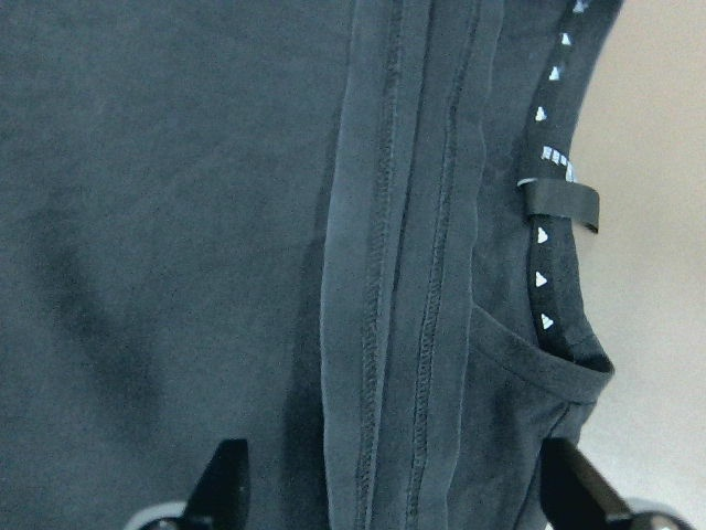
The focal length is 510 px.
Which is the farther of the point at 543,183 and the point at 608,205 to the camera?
the point at 608,205

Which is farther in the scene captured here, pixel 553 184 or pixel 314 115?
pixel 553 184

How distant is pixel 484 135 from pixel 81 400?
0.646ft

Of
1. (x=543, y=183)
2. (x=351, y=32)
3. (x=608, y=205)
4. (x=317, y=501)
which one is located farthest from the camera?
(x=608, y=205)

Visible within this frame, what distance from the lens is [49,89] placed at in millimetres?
182

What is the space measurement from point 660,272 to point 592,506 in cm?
19.5

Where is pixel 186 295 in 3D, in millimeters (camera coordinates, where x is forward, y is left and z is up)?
(183, 60, -12)

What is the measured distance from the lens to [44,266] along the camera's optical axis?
0.571 feet

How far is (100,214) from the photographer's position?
0.179 m

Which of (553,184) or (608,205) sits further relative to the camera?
(608,205)

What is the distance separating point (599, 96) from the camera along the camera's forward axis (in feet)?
0.896

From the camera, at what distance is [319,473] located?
187 mm

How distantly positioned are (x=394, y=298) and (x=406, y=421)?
4.6cm

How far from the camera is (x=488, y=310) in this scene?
0.219 metres

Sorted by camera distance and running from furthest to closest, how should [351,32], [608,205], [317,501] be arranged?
[608,205] > [351,32] > [317,501]

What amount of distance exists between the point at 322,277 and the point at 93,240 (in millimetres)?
82

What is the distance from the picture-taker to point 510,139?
245 millimetres

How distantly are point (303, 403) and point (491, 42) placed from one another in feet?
0.600

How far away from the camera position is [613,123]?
27.2 centimetres

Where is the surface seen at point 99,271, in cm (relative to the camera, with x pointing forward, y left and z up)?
(17.7, 8.8, -0.3)

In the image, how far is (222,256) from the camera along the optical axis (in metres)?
0.188

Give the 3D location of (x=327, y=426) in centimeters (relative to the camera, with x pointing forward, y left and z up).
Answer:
(18.6, 1.0, -6.0)
